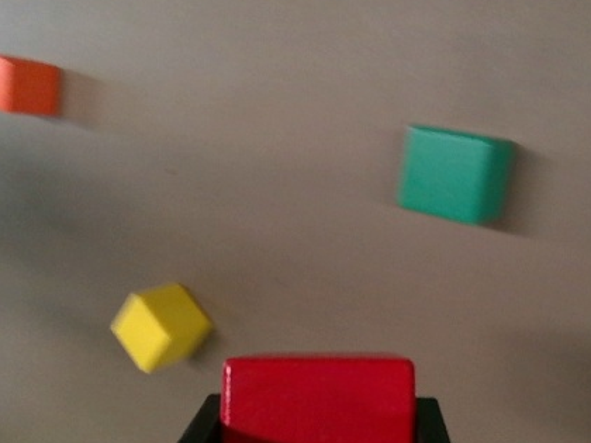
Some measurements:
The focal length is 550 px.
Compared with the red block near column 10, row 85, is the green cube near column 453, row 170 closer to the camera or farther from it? closer
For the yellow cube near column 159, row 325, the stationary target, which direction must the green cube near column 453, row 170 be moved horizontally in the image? left
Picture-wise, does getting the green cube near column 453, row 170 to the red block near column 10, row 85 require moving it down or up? up
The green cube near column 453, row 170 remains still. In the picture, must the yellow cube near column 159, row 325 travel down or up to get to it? up
